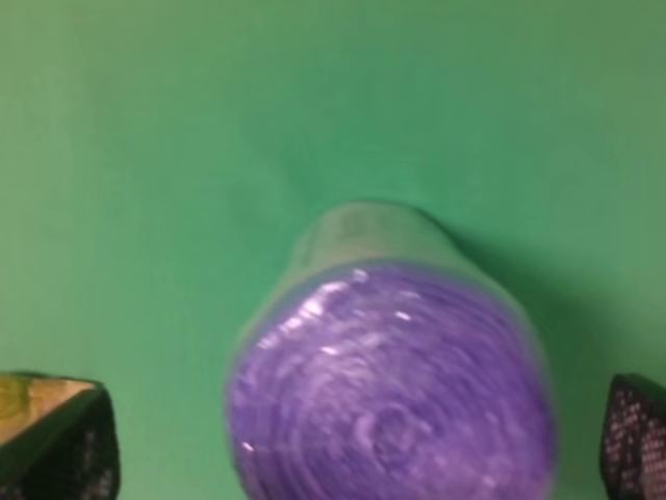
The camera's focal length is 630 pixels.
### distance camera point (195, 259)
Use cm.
About 23.2 cm from the camera.

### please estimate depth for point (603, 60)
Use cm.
Around 21.8 cm.

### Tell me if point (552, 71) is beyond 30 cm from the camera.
No

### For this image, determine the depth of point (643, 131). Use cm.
22.1 cm.

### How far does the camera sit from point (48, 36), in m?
Its depth is about 0.221 m.

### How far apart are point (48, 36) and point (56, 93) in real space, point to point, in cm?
About 1.9 cm, straight-line.

